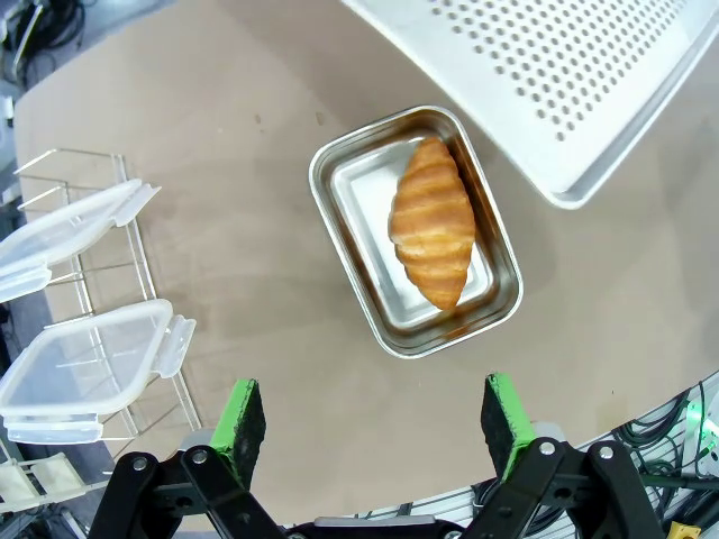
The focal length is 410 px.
Pixel (552, 216) — depth?
35.7 cm
which one closer to camera, pixel (593, 491) or pixel (479, 487)?
pixel (593, 491)
Is pixel (61, 347) nearer than 70 cm to the camera or not?
yes
Need depth of pixel (317, 106) from the camera.
35.0 cm
Is pixel (353, 25) at less than 21 cm from the camera?
no
distance from camera to pixel (281, 462)?
39.7 cm
